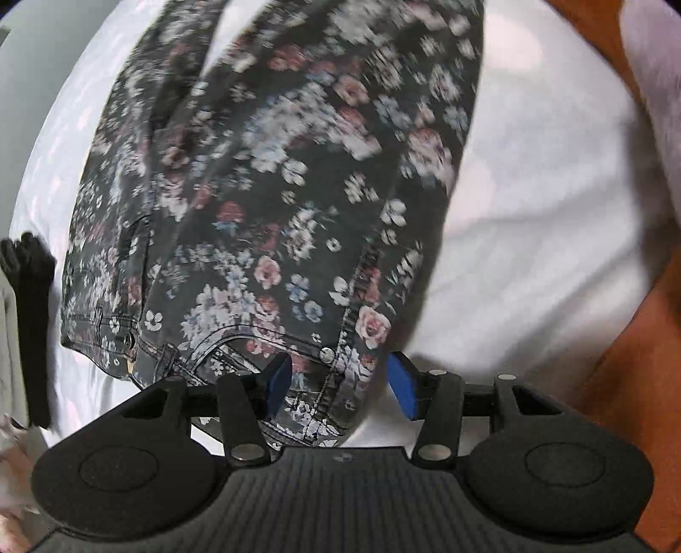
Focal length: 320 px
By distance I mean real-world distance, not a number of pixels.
Straight-line distance, the spot at <396, 326> to the spot at <531, 227>: 9.8 centimeters.
In camera coordinates, the spot at <450, 460> has a depth of 5.7 centimeters.
In terms of distance to the camera, between the spot at <575, 242> and the spot at <300, 126> the larger belongs to the spot at <300, 126>.
As for the spot at <557, 235> and the spot at <453, 136>, the farther away is the spot at <453, 136>.
Measured point to point, the spot at <300, 126> and the spot at <450, 460> are 21.7 centimeters apart.
The distance between the lens and the spot at <531, 227> is 15.4 centimeters.
From where the picture was taken, the spot at <396, 326> is about 17.7 centimeters away.
